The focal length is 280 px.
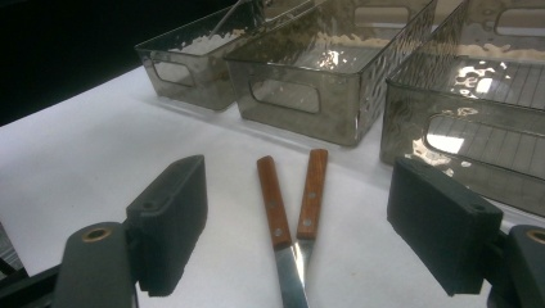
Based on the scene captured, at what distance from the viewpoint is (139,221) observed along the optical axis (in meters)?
0.064

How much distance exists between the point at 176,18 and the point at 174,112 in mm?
417

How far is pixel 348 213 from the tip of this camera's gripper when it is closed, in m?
0.119

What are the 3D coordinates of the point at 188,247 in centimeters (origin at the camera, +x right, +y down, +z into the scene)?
(-2.4, 2.7, 8.1)

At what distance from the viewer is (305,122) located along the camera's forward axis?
0.281 m

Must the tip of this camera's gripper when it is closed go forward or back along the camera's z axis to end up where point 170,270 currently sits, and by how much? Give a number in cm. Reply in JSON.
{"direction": "back", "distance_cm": 4.3}

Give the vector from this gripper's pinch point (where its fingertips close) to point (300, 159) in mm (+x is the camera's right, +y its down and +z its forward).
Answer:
(19, -4, 159)

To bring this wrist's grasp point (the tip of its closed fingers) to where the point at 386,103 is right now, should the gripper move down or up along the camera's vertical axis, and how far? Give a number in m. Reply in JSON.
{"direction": "up", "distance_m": 0.047}

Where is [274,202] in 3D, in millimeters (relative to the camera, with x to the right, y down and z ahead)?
(2, 37, 217)

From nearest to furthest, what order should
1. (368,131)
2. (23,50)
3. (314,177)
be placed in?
(314,177)
(368,131)
(23,50)

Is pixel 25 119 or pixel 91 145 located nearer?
pixel 91 145

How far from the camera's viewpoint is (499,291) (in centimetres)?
6.3

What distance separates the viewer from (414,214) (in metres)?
0.086

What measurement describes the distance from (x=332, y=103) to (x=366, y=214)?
100 millimetres

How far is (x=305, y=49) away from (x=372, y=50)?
10.6 centimetres

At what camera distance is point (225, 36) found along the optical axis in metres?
0.523

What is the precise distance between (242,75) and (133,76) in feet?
1.079

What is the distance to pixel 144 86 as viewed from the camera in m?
0.478

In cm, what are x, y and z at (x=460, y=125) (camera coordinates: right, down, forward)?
(18.3, -2.9, 26.8)

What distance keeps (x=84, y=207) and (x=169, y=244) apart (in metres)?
0.255

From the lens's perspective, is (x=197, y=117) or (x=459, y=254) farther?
(x=197, y=117)

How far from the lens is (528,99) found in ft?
0.946

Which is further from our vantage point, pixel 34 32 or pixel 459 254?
pixel 34 32

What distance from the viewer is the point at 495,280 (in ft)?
0.209

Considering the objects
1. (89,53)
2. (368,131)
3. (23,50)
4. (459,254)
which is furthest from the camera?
(89,53)

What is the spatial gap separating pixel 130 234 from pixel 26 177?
1.174 ft

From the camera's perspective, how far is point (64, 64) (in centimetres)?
53.3
